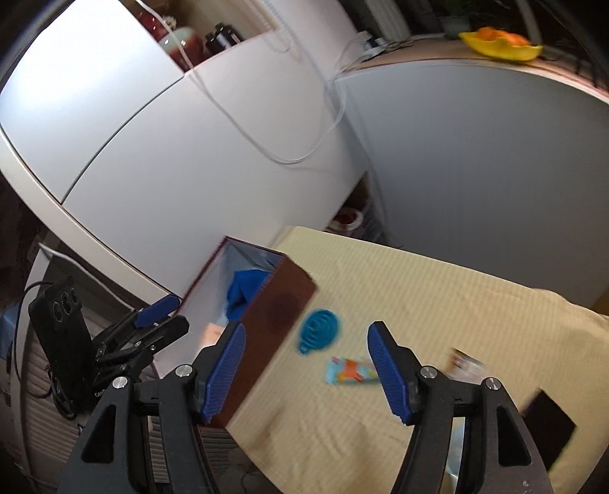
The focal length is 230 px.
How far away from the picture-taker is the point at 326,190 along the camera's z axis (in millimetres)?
597

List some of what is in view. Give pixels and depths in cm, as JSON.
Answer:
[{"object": "blue cloth", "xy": [244, 293], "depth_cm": 38.5}, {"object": "orange packet", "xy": [213, 331], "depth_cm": 31.2}, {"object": "snack wrapper", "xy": [352, 374], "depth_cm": 26.4}, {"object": "funnel", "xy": [320, 331], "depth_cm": 32.0}, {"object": "dark red box", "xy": [282, 308], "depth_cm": 32.9}]

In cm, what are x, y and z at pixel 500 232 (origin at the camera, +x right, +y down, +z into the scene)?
(56.8, -8.7, 50.5)

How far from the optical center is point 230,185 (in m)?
0.413

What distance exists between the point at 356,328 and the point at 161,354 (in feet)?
1.210

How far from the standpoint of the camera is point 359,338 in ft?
0.965

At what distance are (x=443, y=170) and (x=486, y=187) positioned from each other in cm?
12.6

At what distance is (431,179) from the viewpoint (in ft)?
1.839

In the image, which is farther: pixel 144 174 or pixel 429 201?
pixel 429 201

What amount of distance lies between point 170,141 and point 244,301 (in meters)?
0.309

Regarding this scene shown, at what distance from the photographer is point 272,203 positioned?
1.616 feet

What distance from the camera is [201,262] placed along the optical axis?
41.5 cm

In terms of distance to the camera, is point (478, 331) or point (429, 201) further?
point (429, 201)

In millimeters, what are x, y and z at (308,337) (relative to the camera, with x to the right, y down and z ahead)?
(3, 108, 327)

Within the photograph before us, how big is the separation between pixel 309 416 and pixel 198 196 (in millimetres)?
392

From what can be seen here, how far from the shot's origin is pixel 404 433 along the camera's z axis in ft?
0.632

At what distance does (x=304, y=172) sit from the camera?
527 mm
